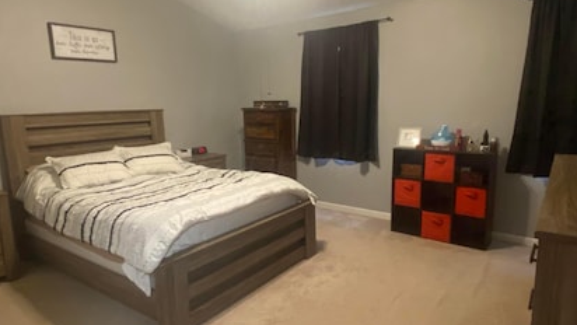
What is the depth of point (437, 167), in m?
3.492
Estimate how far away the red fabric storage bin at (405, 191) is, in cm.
372.7
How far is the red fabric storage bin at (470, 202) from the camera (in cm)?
337.9
